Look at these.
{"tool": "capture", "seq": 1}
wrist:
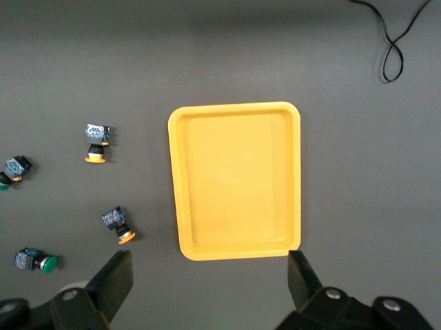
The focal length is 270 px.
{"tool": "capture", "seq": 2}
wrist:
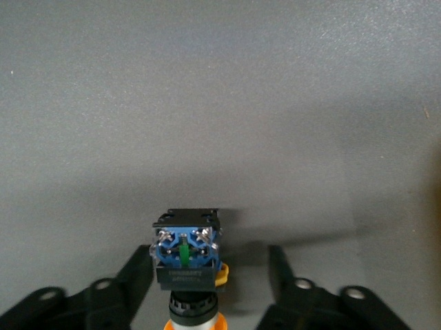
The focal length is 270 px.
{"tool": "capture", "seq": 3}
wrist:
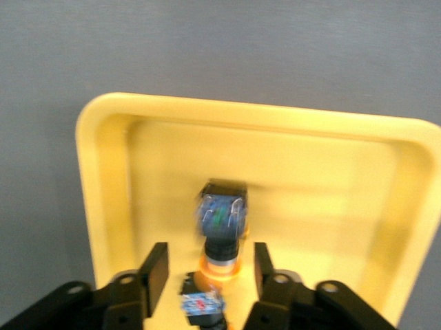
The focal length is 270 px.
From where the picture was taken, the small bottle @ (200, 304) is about 240 millimeters away.
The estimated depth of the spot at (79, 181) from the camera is 249 millimeters.
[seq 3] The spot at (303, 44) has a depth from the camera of 187 millimeters.
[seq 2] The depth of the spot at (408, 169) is 152 millimeters.
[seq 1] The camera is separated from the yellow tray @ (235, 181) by 584 millimeters.
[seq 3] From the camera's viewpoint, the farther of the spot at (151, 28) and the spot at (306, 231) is the spot at (306, 231).
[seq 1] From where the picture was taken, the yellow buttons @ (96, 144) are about 547 millimeters away.
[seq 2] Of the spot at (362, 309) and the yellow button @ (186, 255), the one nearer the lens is the spot at (362, 309).
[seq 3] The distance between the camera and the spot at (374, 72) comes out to 187 millimeters.
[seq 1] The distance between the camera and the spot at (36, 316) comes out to 101 millimeters.
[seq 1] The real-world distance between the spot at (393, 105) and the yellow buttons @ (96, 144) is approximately 622 millimeters.
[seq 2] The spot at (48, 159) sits 174 millimeters from the camera.
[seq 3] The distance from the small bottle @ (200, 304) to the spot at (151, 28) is 234 millimeters.
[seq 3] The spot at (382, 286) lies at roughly 221 millimeters from the camera.
